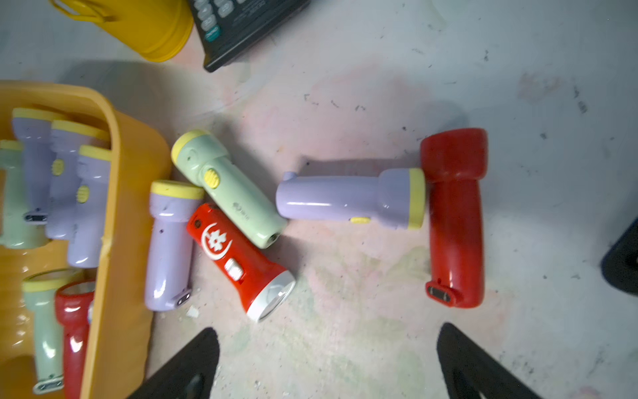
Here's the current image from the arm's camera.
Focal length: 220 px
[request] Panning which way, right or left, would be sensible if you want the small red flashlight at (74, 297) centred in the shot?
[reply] left
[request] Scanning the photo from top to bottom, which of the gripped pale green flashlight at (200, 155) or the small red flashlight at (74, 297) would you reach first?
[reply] the gripped pale green flashlight
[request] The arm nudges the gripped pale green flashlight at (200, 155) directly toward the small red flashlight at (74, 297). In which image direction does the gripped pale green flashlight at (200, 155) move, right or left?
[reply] left
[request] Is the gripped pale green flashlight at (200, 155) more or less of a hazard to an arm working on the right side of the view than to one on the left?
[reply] less
